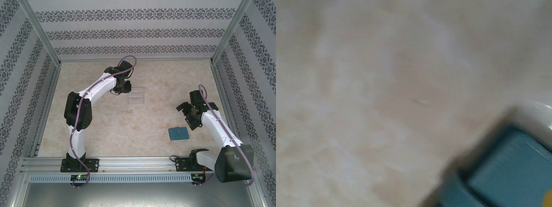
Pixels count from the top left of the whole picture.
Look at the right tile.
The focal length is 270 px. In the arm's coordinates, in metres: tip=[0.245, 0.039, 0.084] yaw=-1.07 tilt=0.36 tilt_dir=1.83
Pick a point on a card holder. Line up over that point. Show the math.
Card holder: at (510, 187)
Spot straight below the gripper: (451, 118)
Error right in the picture ≈ 0.036 m
Error up in the picture ≈ -0.028 m
Picture right, in the arm's axes = (cos(yaw), sin(yaw)) = (cos(-1.07), sin(-1.07)) = (0.480, -0.877)
Picture up, in the arm's axes = (-sin(yaw), cos(yaw)) = (0.877, 0.480)
Move = error right × picture right + error up × picture up = 0.036 × (0.480, -0.877) + (-0.028) × (0.877, 0.480) = (-0.007, -0.045) m
Target = tip + move = (0.245, 0.039) + (-0.007, -0.045) = (0.238, -0.006) m
Distance to move = √((-0.007)² + (-0.045)²) = 0.046 m
Already lined up (within 0.02 m)? 0.046 ≥ 0.02, so no
